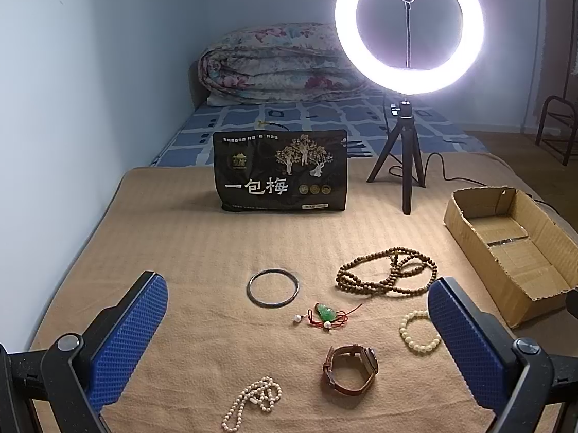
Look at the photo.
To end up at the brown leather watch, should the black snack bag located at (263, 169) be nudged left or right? right
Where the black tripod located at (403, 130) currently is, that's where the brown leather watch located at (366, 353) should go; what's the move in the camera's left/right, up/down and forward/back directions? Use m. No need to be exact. right 0.12 metres, up 0.28 metres and forward 0.25 metres
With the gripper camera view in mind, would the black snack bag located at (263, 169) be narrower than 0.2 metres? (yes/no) yes
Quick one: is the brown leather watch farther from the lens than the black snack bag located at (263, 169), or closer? closer
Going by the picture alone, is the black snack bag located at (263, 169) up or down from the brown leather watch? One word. up
